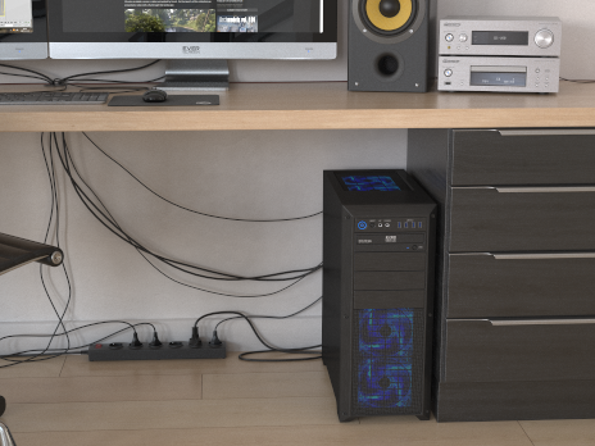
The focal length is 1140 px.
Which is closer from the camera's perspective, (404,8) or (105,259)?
(404,8)

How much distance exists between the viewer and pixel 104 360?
3.10m

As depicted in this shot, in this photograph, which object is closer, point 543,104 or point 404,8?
point 543,104

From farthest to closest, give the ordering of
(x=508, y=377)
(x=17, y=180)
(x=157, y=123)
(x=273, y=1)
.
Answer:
(x=17, y=180)
(x=273, y=1)
(x=508, y=377)
(x=157, y=123)

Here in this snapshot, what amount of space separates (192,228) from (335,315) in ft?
1.83

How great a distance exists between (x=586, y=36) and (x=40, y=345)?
5.60ft

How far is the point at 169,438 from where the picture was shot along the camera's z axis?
8.49 ft

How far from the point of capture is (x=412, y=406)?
8.74 ft

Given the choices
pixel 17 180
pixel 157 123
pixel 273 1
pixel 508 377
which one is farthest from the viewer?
pixel 17 180

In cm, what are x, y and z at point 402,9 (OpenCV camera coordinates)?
(25, -51, 276)

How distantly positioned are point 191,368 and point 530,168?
108cm

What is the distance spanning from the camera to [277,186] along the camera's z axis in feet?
10.2

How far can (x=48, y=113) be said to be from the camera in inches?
95.1

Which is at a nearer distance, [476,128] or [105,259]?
[476,128]

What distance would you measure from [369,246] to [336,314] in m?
0.23

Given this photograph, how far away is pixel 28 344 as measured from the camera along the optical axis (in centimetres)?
313

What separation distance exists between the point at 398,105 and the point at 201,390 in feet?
2.96

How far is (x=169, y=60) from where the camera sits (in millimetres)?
2973

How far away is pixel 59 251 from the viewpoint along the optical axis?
240 cm

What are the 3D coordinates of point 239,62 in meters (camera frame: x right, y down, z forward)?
(-0.15, -0.42, 3.01)

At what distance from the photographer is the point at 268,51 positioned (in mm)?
2824

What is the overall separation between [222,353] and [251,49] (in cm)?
84

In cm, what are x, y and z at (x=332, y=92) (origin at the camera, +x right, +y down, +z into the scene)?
(9, -32, 278)
